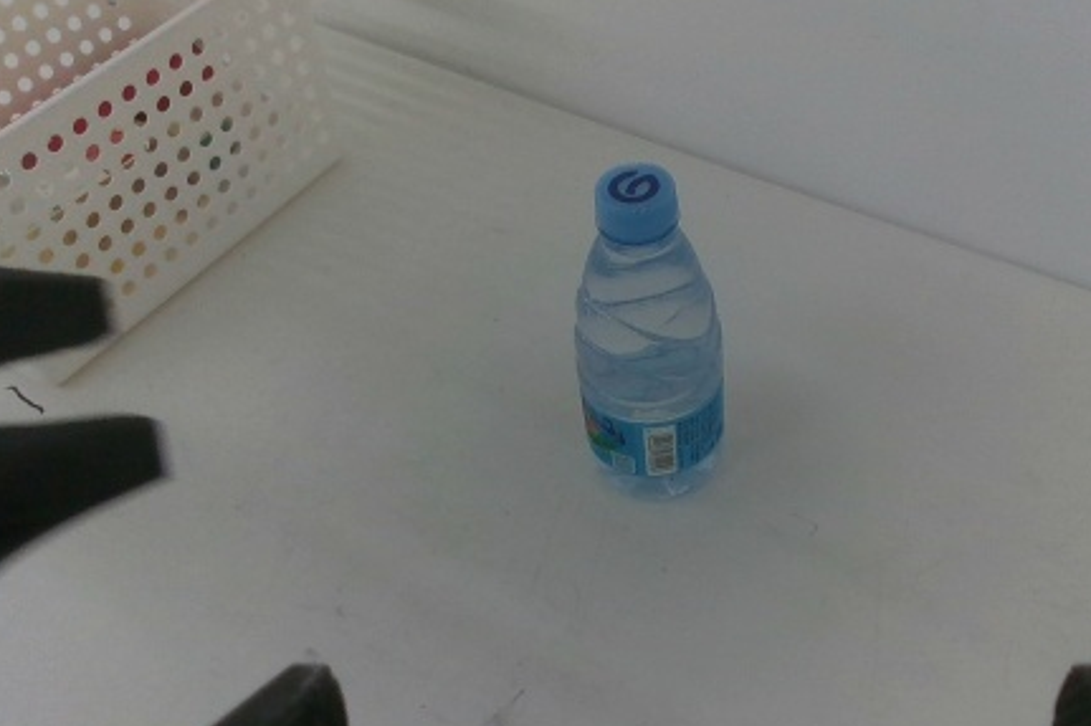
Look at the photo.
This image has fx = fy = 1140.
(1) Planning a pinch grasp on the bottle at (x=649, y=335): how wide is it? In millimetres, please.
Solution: 60mm
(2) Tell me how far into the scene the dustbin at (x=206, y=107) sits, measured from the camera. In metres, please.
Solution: 0.607m
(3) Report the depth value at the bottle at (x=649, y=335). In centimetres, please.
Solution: 45.8cm
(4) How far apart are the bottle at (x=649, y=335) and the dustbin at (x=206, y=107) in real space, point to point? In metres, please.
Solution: 0.307m
